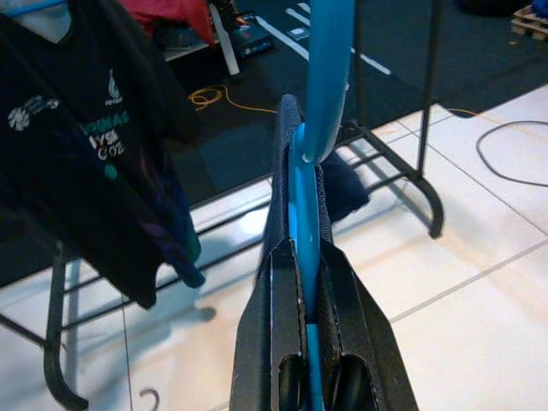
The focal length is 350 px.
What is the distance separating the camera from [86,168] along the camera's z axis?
59.0 centimetres

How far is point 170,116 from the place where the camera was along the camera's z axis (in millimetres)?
669

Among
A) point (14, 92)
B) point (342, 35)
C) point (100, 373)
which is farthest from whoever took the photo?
point (100, 373)

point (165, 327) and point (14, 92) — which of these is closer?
point (14, 92)

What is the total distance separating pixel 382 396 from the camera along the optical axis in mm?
65

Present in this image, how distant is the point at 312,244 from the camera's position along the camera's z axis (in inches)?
3.44

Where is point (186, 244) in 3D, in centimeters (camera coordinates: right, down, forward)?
(-21.1, 9.5, 80.8)

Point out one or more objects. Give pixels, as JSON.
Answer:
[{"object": "blue hanger", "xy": [318, 110]}]

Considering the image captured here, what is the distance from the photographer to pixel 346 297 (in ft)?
0.25

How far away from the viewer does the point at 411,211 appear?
1.17m

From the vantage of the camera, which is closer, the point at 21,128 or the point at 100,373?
the point at 21,128

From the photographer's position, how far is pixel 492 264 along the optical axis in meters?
0.97

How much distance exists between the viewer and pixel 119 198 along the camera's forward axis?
0.65 metres

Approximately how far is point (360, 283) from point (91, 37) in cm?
61.2

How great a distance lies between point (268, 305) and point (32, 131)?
23.31 inches

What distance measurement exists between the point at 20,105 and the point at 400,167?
102.3 centimetres

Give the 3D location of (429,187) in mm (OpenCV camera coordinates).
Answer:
(475, -51, 1048)

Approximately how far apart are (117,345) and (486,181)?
1333mm
